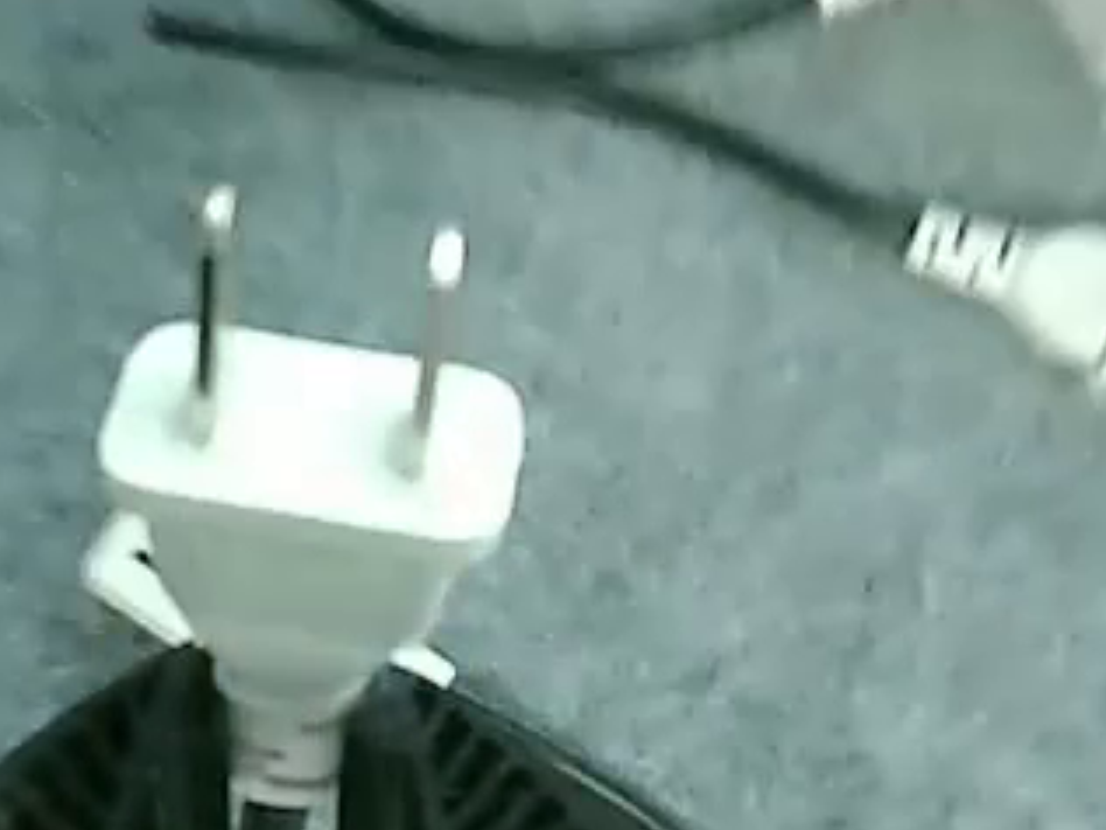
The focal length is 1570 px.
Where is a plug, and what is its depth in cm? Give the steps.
Position in the image: (313, 481)
Edges: (116, 397), (460, 569)
Apparent size = √((460 - 116)² + (569 - 397)²) = 385 px
Actual size ≈ 2.2 cm
Distance from the camera = focal length · actual size / apparent size = 1570 · 2.2 / 385 = 9.0 cm
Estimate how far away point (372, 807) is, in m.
0.117
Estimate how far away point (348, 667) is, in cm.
10.8
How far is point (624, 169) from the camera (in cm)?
27.1
